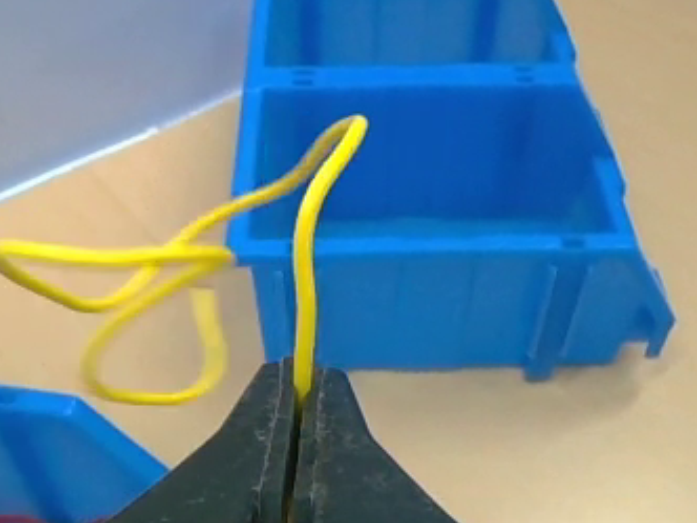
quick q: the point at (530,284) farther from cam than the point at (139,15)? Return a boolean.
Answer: false
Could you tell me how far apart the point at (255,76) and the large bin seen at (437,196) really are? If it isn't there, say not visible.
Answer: ~0.147 meters
